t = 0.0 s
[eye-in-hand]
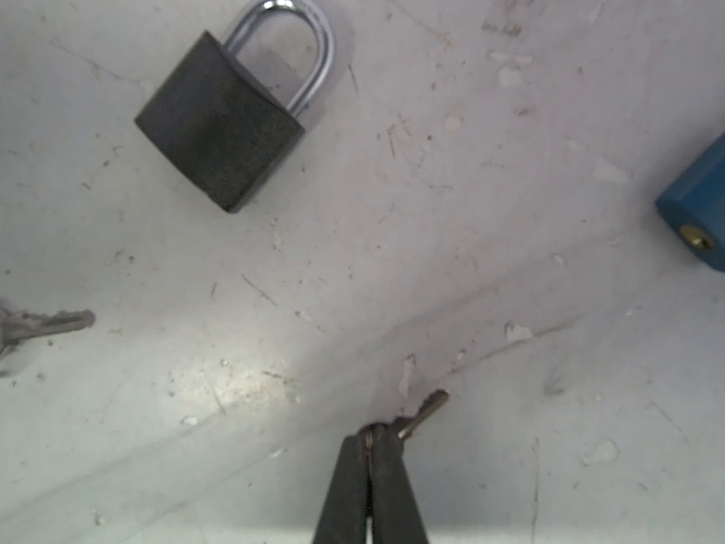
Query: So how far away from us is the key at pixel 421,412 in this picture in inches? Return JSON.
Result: {"result_in": 4.2}
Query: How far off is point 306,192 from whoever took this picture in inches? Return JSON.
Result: {"result_in": 3.9}
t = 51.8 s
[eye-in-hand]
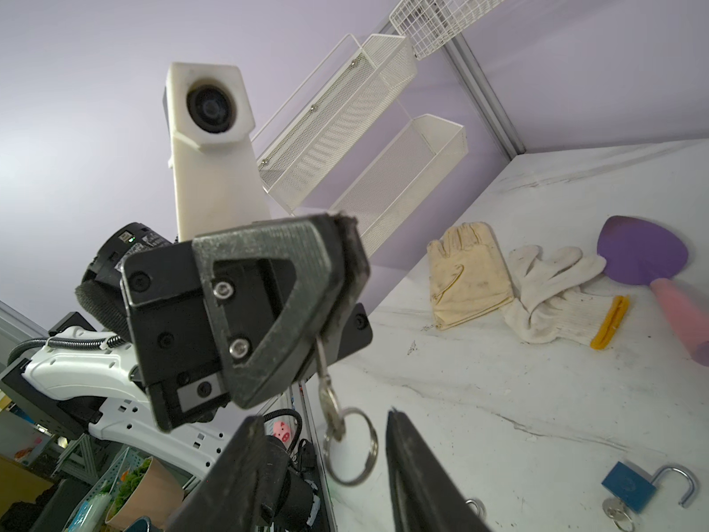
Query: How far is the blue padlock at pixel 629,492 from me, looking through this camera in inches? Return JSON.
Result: {"result_in": 10.9}
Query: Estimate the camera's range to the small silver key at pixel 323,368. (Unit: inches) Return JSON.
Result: {"result_in": 3.6}
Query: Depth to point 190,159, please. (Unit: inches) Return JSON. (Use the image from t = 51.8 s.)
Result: {"result_in": 5.1}
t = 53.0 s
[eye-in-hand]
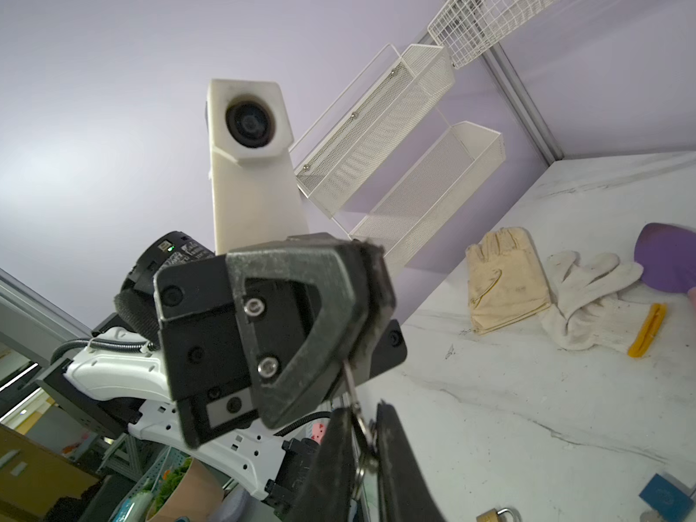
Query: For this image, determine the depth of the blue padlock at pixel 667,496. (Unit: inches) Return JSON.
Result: {"result_in": 9.2}
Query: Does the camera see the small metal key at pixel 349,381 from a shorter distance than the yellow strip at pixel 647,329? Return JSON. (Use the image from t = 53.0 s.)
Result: {"result": true}
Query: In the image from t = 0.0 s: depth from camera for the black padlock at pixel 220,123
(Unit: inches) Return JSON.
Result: {"result_in": 3.4}
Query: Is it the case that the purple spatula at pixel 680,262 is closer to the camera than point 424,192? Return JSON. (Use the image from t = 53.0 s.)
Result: {"result": true}
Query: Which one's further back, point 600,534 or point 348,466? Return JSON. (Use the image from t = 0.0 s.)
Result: {"result": "point 600,534"}
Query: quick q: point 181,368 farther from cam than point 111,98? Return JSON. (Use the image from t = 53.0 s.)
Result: {"result": false}
